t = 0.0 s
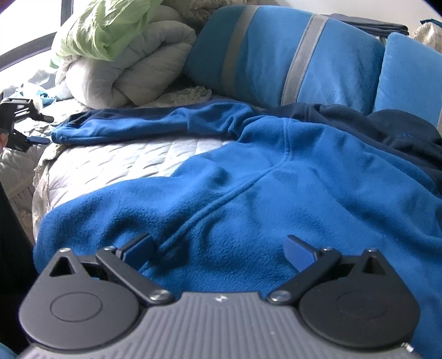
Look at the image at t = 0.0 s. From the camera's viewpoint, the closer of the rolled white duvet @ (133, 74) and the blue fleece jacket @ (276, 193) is the blue fleece jacket.
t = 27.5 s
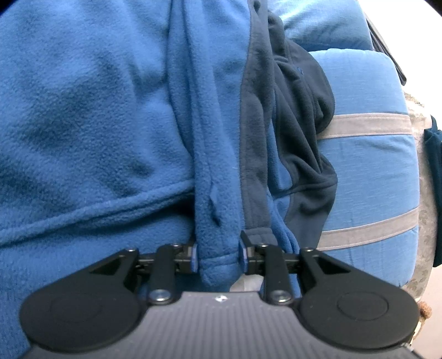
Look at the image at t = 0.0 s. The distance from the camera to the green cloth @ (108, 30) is 31 cm.
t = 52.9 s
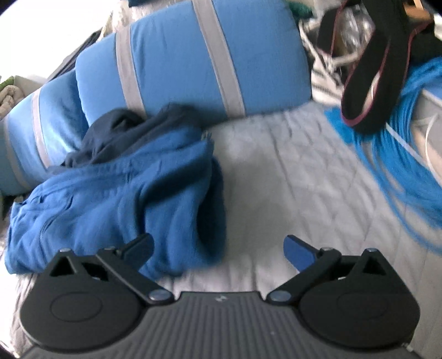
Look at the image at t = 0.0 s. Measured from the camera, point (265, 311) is 5 cm away.
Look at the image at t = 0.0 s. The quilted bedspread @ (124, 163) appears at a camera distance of 28 cm.
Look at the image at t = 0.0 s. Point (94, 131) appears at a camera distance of 33 cm.
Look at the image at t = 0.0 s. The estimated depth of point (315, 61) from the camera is 37 cm.
